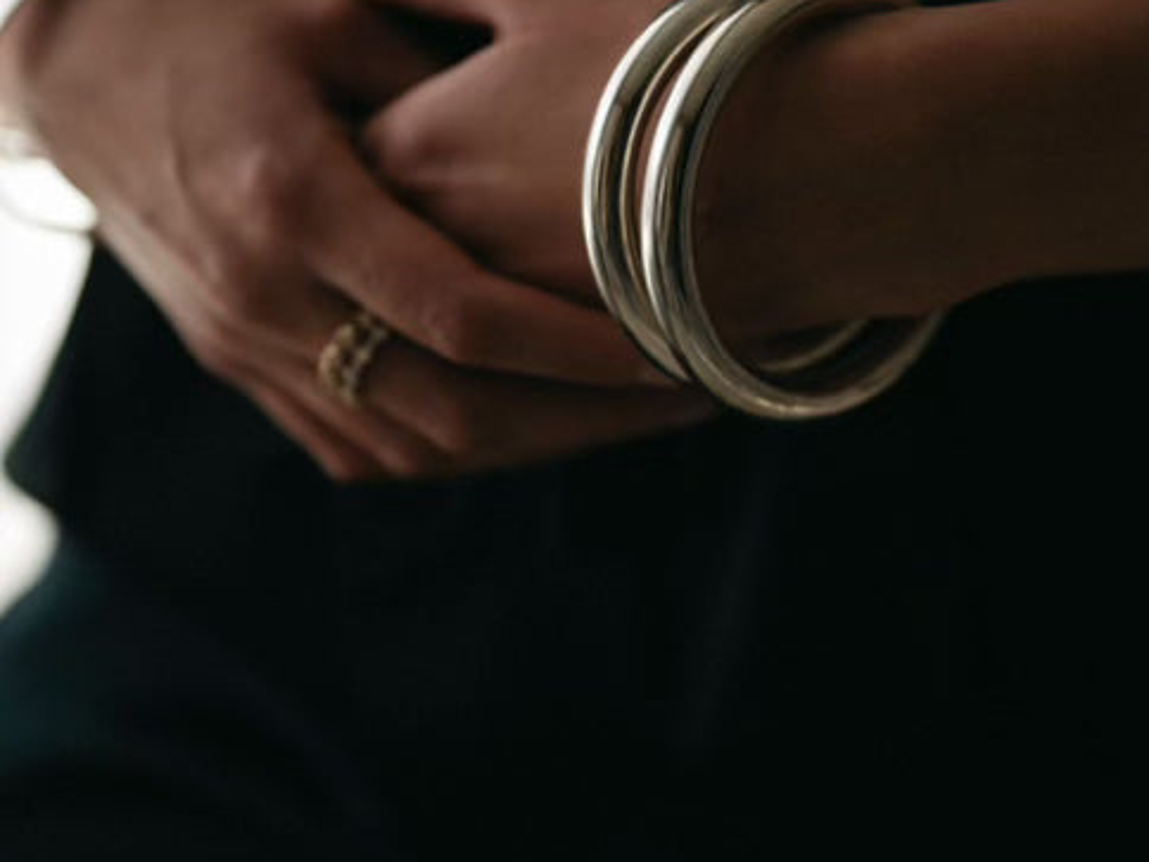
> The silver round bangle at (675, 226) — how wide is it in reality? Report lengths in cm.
About 6.5 centimeters, judging by the image.
